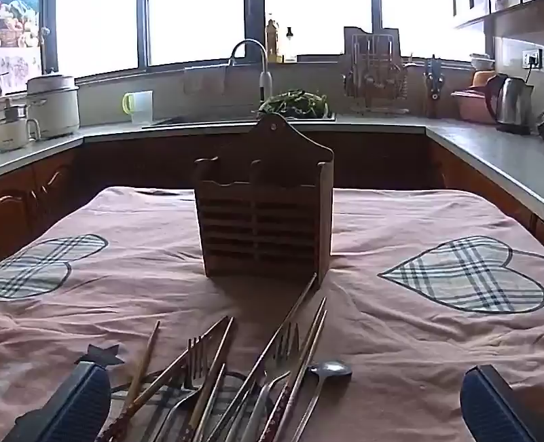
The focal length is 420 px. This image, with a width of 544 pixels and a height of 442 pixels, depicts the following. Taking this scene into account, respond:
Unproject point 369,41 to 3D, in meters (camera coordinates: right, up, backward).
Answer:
(0.439, 0.823, -1.752)

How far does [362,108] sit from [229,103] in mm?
670

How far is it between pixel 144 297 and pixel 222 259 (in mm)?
101

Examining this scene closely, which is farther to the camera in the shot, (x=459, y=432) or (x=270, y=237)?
(x=270, y=237)

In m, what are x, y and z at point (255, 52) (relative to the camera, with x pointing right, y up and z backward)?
(-0.089, 0.856, -2.007)

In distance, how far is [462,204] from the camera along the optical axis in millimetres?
706

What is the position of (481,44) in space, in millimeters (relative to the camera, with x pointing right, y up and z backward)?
(1136, 988, -1949)

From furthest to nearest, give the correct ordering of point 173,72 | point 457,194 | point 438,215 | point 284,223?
point 173,72
point 457,194
point 438,215
point 284,223

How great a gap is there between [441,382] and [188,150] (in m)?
1.48

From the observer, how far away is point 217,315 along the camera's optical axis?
1.336 feet

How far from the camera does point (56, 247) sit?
589 mm

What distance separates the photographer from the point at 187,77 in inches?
81.47

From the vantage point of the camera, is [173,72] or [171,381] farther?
[173,72]

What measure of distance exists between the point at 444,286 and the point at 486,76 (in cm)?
163.3

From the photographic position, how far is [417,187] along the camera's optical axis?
1.53 m

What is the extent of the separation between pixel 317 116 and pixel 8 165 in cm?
122.2

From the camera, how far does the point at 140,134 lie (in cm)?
163.2

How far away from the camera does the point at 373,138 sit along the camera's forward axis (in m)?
1.51

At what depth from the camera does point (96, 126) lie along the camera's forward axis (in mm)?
2064

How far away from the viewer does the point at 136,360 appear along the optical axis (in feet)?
1.11

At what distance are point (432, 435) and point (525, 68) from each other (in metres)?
1.91

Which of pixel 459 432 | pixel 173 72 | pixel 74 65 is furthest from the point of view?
pixel 74 65

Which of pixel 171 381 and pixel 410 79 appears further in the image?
pixel 410 79
